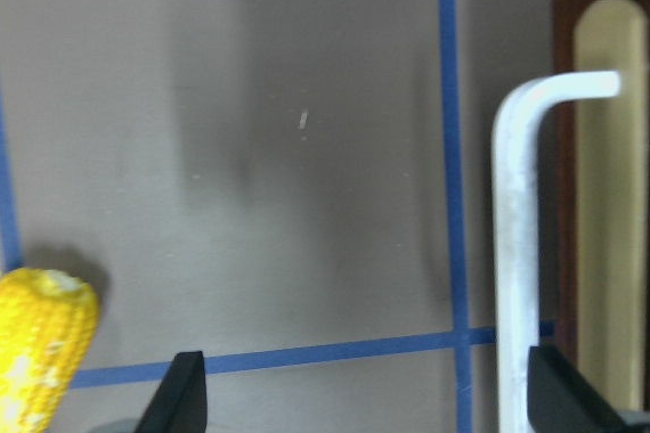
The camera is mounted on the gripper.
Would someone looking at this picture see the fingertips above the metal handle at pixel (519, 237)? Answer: No.
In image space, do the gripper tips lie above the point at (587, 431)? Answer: Yes.
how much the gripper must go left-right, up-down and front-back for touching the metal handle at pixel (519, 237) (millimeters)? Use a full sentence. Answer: In the end effector's own frame, reaching the metal handle at pixel (519, 237) takes a move of 61 mm right, 28 mm up and 40 mm forward.
